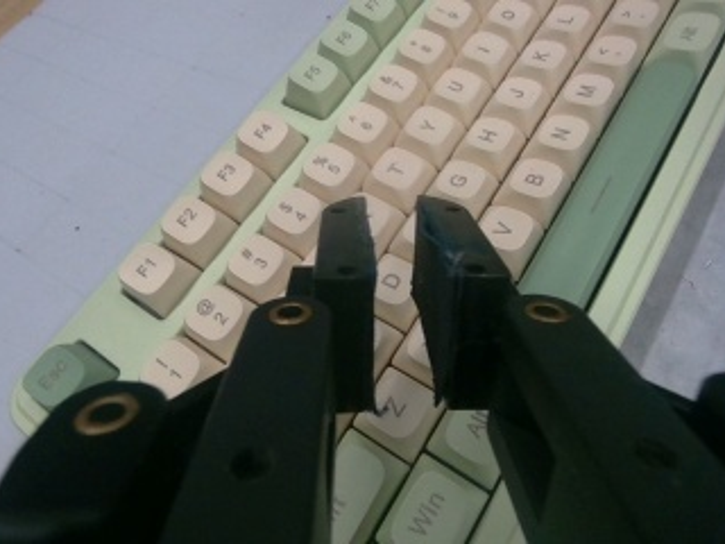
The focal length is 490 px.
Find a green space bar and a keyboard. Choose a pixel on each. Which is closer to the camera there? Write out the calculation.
Green space bar: at (583, 236), depth ≈ 13.1 cm
Keyboard: at (535, 109), depth ≈ 15.4 cm
Comparison: 13.1 < 15.4
Answer: green space bar
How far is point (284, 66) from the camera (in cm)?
23.5
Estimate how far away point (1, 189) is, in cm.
23.6
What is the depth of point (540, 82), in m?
0.16
